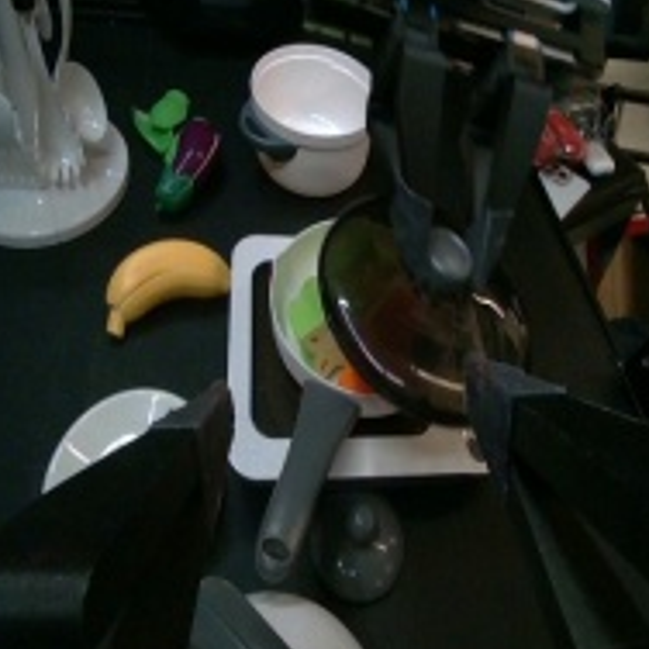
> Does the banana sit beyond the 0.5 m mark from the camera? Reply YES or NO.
NO
